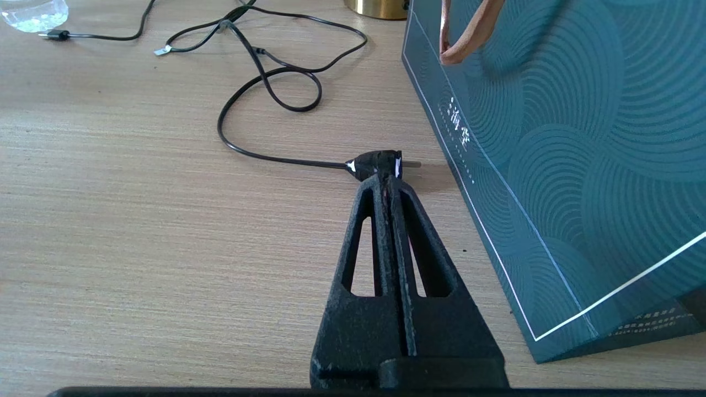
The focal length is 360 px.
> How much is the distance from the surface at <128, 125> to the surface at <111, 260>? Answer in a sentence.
Between the surface at <128, 125> and the surface at <111, 260>, the distance is 0.137 m.
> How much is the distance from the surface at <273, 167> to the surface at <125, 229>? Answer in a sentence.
Between the surface at <273, 167> and the surface at <125, 229>, the distance is 0.115 m.
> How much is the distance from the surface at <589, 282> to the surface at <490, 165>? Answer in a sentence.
Between the surface at <589, 282> and the surface at <490, 165>, the distance is 0.093 m.
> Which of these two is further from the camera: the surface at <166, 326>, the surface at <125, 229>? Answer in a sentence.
Of the surface at <166, 326> and the surface at <125, 229>, the camera is farther from the surface at <125, 229>.
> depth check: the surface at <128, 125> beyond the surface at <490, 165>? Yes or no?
yes
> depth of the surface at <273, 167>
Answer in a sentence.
The surface at <273, 167> sits 0.292 m from the camera.
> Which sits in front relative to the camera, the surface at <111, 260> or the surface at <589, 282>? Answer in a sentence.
Measured from the camera, the closer of the surface at <111, 260> and the surface at <589, 282> is the surface at <589, 282>.
